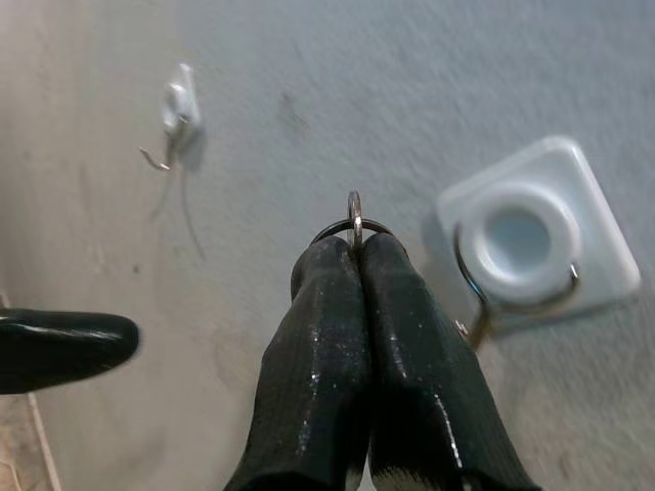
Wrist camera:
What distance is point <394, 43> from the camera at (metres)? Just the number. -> 0.140
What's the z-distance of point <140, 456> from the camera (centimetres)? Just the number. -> 41.1
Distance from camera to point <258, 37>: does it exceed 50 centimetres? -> No.
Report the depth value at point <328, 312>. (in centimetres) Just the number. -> 6.5
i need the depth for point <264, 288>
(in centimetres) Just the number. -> 21.4
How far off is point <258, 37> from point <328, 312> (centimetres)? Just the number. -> 17.3
